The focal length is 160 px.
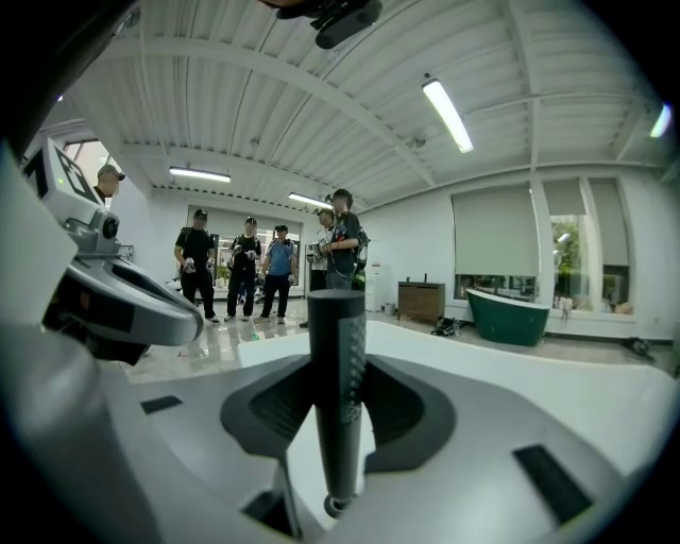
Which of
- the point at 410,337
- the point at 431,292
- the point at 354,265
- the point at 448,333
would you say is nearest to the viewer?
the point at 410,337

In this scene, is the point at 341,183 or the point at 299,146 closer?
the point at 299,146

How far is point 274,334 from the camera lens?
208.7cm

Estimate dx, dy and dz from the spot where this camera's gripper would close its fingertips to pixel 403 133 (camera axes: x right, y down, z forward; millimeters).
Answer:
(923, -2127, 1709)

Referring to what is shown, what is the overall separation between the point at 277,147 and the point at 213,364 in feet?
10.347

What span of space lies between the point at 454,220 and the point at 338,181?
2.635 meters

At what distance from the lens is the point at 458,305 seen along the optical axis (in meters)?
2.699

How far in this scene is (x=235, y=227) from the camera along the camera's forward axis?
13.025ft

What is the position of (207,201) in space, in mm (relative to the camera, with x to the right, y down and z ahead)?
(-3509, -1951, 3322)

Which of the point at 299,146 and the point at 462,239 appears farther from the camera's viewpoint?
the point at 462,239

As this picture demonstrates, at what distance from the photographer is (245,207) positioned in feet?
13.063

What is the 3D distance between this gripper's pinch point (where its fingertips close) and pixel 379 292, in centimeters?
391.7

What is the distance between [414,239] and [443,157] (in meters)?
1.802

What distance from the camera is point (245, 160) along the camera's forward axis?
2.341 meters

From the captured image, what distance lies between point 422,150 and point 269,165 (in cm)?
277.7

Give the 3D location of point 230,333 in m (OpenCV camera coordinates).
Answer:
(-1.557, 0.819, 1.938)

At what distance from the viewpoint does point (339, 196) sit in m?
1.631

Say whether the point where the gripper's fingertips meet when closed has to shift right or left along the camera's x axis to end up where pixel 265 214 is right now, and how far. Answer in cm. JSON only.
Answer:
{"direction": "left", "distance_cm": 221.4}

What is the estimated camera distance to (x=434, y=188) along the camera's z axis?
303.8 centimetres

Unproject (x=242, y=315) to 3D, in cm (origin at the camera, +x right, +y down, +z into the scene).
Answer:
(-187.3, 76.7, 276.4)

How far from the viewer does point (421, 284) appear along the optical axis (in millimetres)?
2708

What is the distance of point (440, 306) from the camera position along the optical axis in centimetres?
256.1

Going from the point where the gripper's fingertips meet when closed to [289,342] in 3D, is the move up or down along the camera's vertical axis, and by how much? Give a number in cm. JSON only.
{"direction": "down", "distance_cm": 23.3}

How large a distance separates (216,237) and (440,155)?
17.841ft

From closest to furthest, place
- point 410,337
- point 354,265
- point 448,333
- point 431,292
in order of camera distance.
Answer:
point 410,337, point 354,265, point 448,333, point 431,292

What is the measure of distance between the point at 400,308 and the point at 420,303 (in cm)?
42.6

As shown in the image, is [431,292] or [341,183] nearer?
[431,292]
